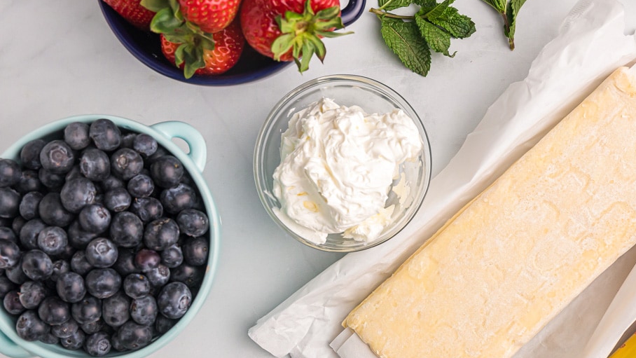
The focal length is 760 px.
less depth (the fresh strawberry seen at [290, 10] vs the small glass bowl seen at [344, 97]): The fresh strawberry.
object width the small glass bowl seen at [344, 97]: 10.5 cm.
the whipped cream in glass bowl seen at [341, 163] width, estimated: 10.0 cm.
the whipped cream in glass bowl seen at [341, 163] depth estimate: 40.7 cm.
